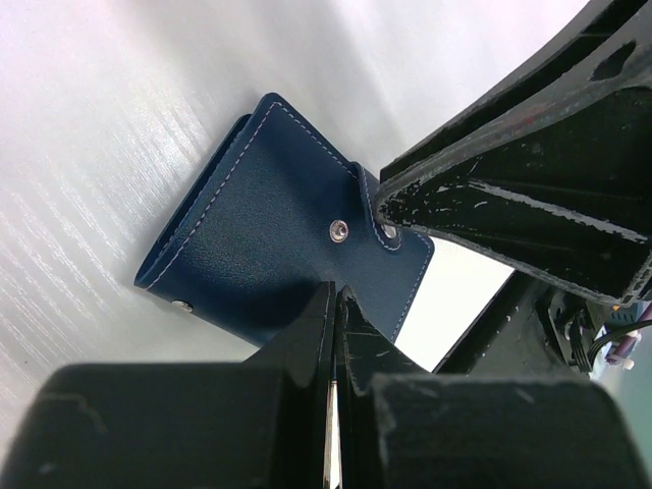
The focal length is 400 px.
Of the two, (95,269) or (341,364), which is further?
(95,269)

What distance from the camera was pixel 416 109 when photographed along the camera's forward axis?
0.20 metres

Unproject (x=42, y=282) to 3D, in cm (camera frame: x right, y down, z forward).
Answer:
(-8.6, 1.1, 11.6)

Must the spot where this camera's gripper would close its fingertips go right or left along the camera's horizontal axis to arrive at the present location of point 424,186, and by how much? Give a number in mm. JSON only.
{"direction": "right", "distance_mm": 29}

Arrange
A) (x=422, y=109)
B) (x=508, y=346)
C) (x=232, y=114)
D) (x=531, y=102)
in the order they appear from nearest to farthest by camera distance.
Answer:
1. (x=531, y=102)
2. (x=232, y=114)
3. (x=422, y=109)
4. (x=508, y=346)

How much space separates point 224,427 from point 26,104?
4.93 inches

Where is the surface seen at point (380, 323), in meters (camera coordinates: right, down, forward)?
(0.021, 0.034, 0.172)

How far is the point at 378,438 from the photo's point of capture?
3.3cm

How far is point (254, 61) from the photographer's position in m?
0.15

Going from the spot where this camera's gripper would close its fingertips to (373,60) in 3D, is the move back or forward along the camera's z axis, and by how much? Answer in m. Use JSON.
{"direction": "forward", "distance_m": 0.032}

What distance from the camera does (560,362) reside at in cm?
28.6

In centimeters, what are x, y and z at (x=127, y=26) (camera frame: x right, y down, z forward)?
(-6.5, -6.9, 12.5)

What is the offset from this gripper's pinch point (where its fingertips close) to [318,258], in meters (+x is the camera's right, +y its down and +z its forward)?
(-0.006, -0.014, 0.002)

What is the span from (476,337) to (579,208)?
0.490 ft

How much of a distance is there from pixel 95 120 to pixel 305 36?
0.09 metres

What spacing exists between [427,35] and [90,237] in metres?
0.18

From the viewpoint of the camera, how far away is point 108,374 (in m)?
0.03

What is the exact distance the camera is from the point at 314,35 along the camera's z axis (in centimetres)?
16.3

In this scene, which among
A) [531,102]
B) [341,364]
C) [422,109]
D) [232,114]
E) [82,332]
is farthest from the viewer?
[422,109]

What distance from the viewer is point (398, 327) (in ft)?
0.58

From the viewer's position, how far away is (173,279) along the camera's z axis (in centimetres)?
12.4

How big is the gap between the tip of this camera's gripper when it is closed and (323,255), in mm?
16

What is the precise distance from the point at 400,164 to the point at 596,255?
0.219 ft

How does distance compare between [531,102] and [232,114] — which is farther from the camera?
[232,114]

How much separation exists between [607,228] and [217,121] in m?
0.13

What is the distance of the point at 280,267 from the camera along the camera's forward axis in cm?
14.3

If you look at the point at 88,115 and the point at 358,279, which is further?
the point at 358,279
